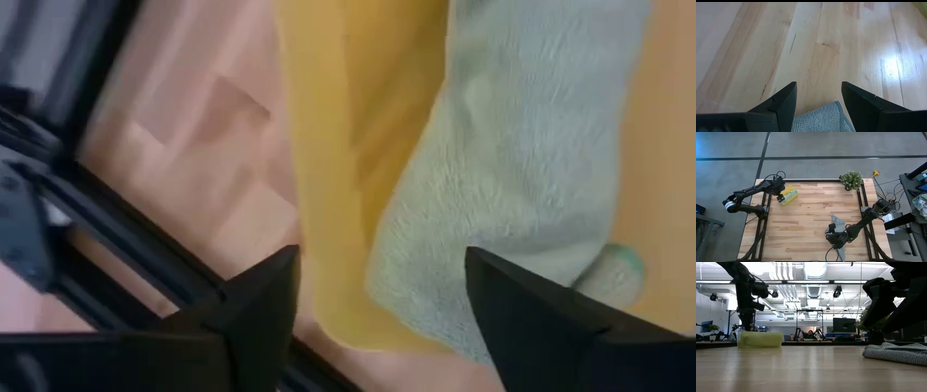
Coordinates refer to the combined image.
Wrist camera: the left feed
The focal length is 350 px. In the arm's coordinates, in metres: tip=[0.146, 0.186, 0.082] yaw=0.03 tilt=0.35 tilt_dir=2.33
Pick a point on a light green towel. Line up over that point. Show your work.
Light green towel: at (522, 164)
Where the gripper would land: (393, 243)
Offset right in the image ≈ 0.044 m
Offset up in the image ≈ 0.030 m
Image right, in the arm's axes = (cos(yaw), sin(yaw)) = (cos(0.03), sin(0.03)) = (1.000, 0.030)
Image up, in the arm's axes = (-sin(yaw), cos(yaw)) = (-0.030, 1.000)
Move = offset right × image right + offset up × image up = 0.044 × (1.000, 0.030) + 0.030 × (-0.030, 1.000) = (0.043, 0.031) m
New position = tip + move = (0.146, 0.186) + (0.043, 0.031) = (0.189, 0.217) m
Distance to move = √(0.043² + 0.031²) = 0.053 m
Lined up to begin with (within 0.02 m)? 0.053 ≥ 0.02, so no
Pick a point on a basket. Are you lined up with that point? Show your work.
Basket: at (326, 164)
Where the gripper would land: (393, 243)
Offset right in the image ≈ -0.040 m
Offset up in the image ≈ 0.031 m
Image right, in the arm's axes = (cos(yaw), sin(yaw)) = (cos(0.03), sin(0.03)) = (1.000, 0.030)
Image up, in the arm's axes = (-sin(yaw), cos(yaw)) = (-0.030, 1.000)
Move = offset right × image right + offset up × image up = -0.040 × (1.000, 0.030) + 0.031 × (-0.030, 1.000) = (-0.041, 0.030) m
New position = tip + move = (0.146, 0.186) + (-0.041, 0.030) = (0.105, 0.216) m
Distance to move = √((-0.041)² + 0.030²) = 0.051 m
Lined up (within 0.02 m)? 0.051 ≥ 0.02, so no
